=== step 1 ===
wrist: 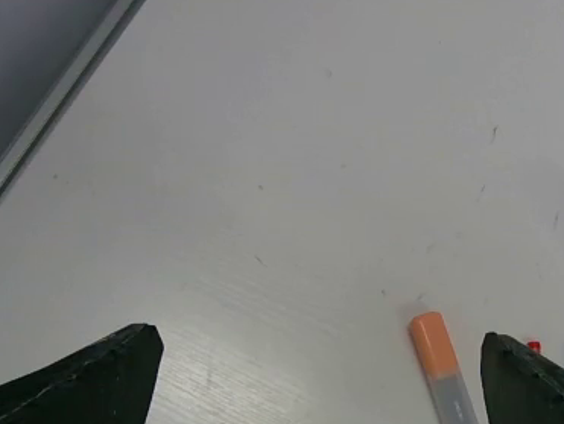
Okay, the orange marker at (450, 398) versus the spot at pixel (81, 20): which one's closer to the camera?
the orange marker at (450, 398)
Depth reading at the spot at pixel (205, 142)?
around 45.1 cm
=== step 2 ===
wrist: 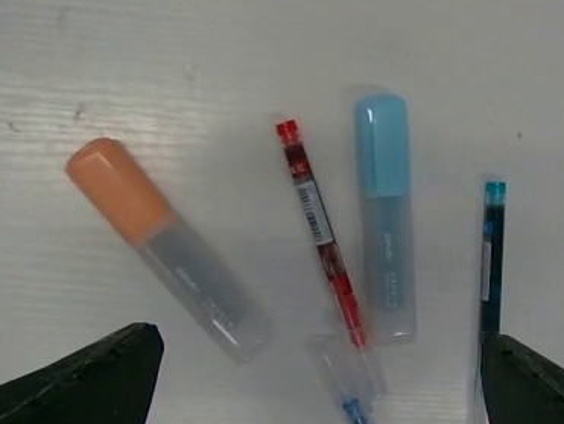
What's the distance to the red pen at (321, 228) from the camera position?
around 27.6 cm
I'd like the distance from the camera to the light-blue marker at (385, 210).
around 27.4 cm
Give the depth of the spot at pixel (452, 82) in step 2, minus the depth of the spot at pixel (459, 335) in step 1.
-12.2 cm
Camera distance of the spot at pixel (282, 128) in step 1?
around 46.0 cm
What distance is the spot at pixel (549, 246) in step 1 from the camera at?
around 43.9 cm
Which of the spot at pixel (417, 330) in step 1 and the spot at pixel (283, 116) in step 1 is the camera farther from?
the spot at pixel (283, 116) in step 1
